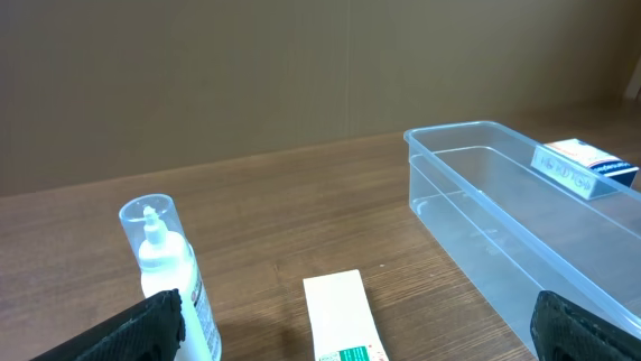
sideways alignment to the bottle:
Left 4.6 inches
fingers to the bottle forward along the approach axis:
4.0 inches
